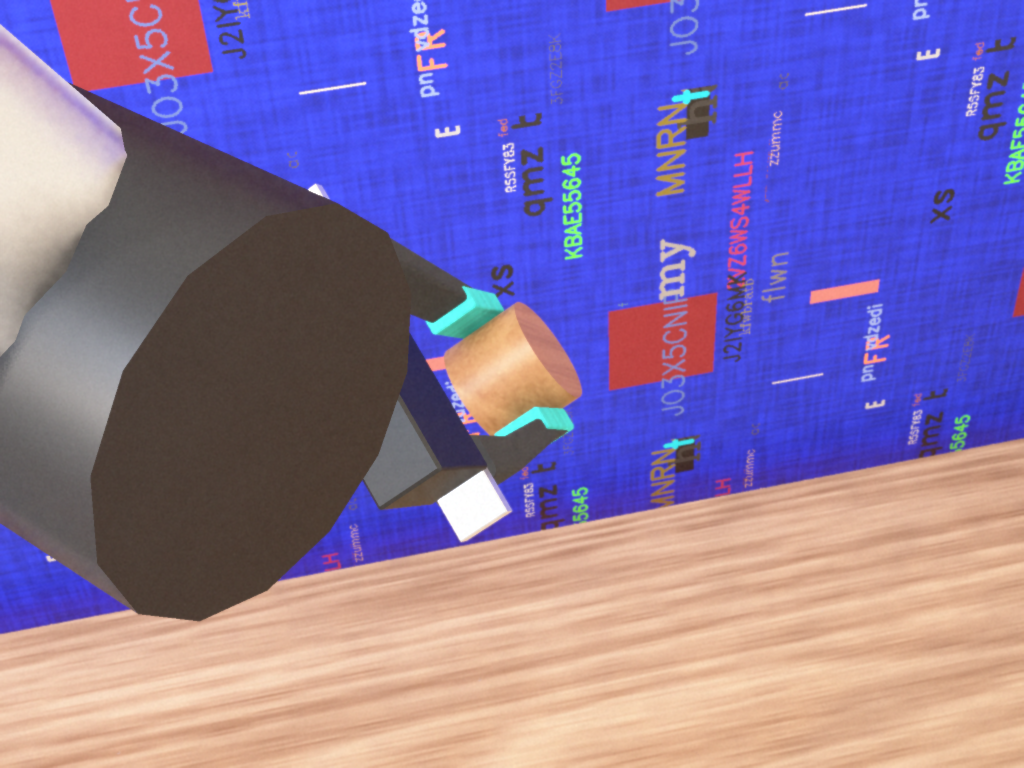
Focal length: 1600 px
**Could you estimate how far the cylinder near (511, 369) is from the camera?**
639 millimetres

**Who's farther from the camera here, pixel (129, 415) or pixel (374, 467)?**
pixel (374, 467)

**How far is pixel (209, 285) from me, looking through this camera?**
322 millimetres

**For the log: distance between the cylinder near (511, 369) and pixel (60, 393)?**
332 millimetres

**If I'm looking through this camera, how far away is pixel (809, 193)?**
900 millimetres

**what's the real distance pixel (726, 510) to pixel (209, 285)**
725 millimetres

**How far is pixel (809, 193) away from pixel (695, 92)?**
105 millimetres

